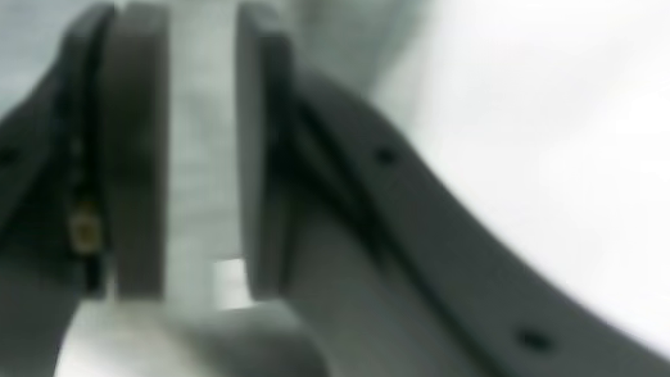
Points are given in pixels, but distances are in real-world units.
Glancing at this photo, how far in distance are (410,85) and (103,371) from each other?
12.7cm

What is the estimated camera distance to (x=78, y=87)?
0.292ft

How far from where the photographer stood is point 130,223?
9.1cm

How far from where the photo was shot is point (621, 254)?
0.854 feet

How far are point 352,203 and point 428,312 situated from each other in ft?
0.06

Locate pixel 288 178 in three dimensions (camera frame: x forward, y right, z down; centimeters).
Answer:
(9.3, -0.6, -0.1)

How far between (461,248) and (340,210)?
1.4cm

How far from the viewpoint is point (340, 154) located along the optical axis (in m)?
0.09

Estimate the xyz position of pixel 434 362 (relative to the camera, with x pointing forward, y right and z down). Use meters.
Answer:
(0.066, 0.008, 0.015)

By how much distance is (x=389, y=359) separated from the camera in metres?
0.07

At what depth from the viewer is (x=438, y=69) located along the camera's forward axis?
234 millimetres

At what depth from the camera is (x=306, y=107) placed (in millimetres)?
93

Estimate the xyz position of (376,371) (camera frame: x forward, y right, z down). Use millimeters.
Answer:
(80, 4, 19)

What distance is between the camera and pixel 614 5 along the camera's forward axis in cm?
25.7

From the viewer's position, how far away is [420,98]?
0.23m
